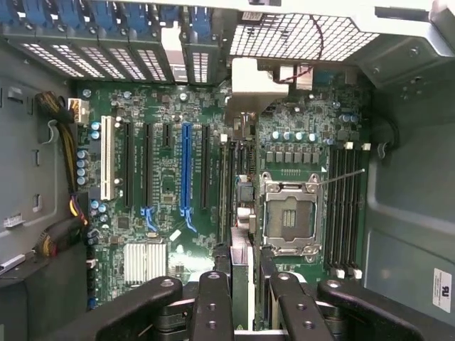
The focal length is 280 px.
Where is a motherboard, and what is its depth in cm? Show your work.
Position in the image: (166, 170)
Opposite edges: (89, 194), (365, 181)
Span in pixels = sqrt((365 - 89)^2 + (194 - 181)^2) = 276 px
Real span: about 30.7 cm
Distance = focal length * real span / span in pixels = 280 * 30.7 / 276 = 31.1 cm
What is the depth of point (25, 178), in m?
0.223
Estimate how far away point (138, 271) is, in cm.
29.9
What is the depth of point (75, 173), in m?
0.292
